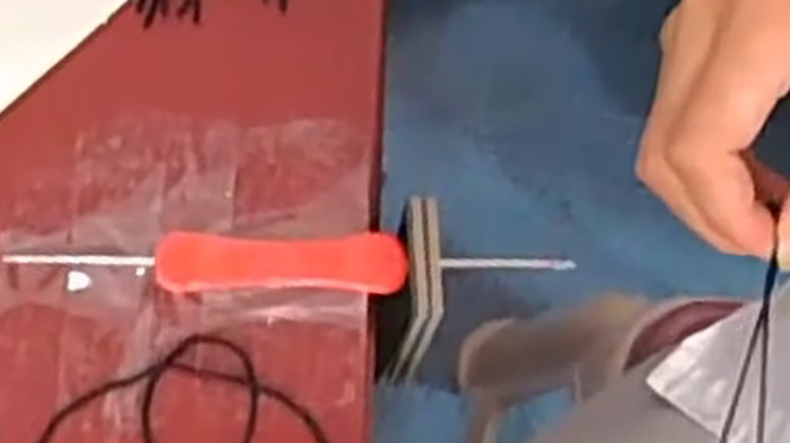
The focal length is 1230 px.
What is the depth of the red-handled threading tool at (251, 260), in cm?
32.9
